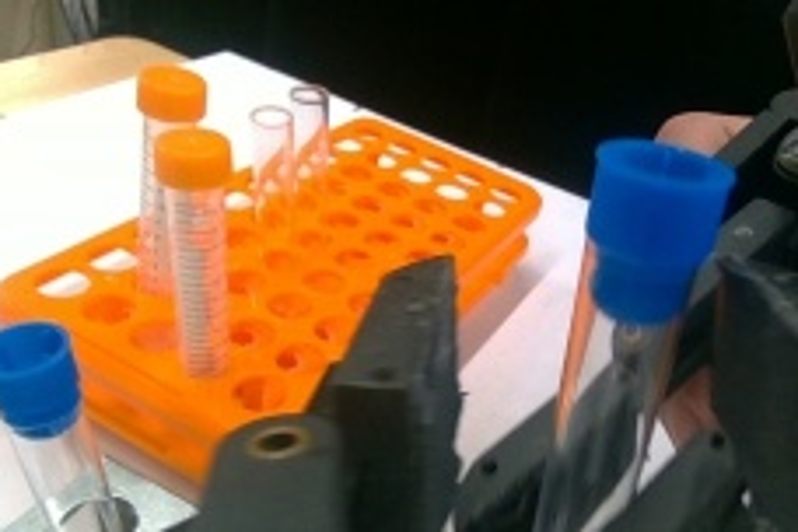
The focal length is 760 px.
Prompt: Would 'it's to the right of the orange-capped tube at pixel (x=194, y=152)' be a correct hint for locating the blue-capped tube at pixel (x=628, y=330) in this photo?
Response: yes

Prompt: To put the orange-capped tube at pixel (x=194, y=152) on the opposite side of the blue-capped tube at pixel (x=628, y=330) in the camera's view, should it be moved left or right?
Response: right

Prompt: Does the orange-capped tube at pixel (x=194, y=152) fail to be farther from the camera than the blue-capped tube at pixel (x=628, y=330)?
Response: no

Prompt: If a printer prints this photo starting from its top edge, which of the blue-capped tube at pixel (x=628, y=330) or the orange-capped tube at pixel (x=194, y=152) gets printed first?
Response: the orange-capped tube

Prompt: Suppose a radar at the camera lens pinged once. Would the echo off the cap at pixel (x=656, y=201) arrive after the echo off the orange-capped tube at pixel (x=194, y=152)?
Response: no

